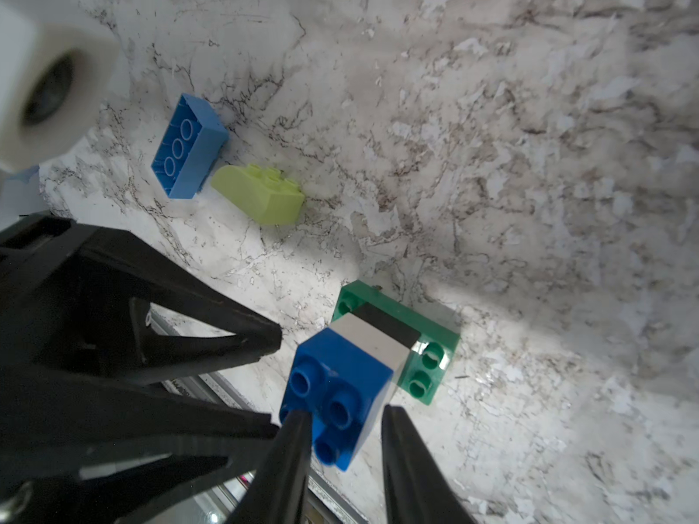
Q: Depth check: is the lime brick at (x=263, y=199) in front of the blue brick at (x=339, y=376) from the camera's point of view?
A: no
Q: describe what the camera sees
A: A black gripper is positioned around a stack of toy bricks with blue on top and green at the base, with two loose bricks nearby on a marble-patterned surface.
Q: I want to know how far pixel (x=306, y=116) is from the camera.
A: ~7.0 inches
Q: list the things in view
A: Black gripper fingers, a stack of toy bricks, a loose blue brick, a loose lime brick, a white part at the top left corner and a marble-patterned surface.
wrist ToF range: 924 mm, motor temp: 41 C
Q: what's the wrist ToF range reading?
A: The wrist ToF range reads 924 mm.
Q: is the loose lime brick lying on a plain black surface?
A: No, it's on a marble-patterned surface.
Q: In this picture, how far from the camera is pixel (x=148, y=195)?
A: ~10.6 inches
